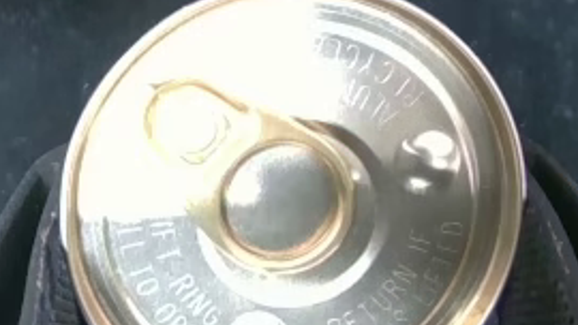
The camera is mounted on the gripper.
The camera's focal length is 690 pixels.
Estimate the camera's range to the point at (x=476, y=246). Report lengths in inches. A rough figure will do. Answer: 4
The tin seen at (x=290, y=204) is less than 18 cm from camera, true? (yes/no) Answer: Yes.
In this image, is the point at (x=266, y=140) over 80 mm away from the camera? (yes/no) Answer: Yes.
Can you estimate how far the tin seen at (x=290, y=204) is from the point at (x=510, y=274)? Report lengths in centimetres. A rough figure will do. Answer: 4
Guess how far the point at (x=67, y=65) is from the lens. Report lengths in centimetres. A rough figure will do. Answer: 12
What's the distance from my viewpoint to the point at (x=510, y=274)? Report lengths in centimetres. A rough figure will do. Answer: 11
